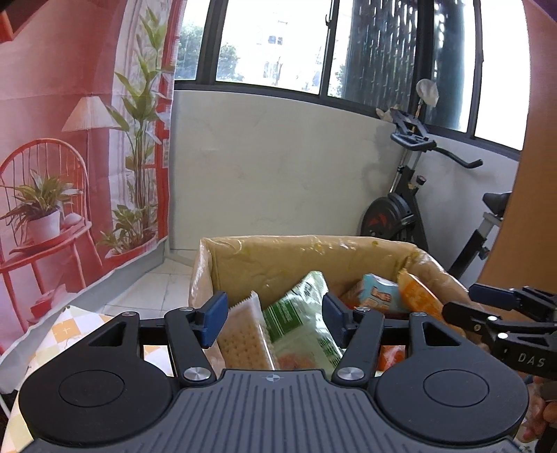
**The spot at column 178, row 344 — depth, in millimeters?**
Its depth is about 73 mm.

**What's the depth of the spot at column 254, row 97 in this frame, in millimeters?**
It's 1300 mm away.

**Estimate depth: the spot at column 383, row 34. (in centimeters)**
About 131.7 cm from the camera.

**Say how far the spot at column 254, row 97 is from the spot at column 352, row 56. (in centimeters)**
Roughly 77.2 cm in a straight line.

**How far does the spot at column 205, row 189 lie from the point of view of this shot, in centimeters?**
About 147.6 cm from the camera.

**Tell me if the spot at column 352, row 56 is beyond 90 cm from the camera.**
Yes

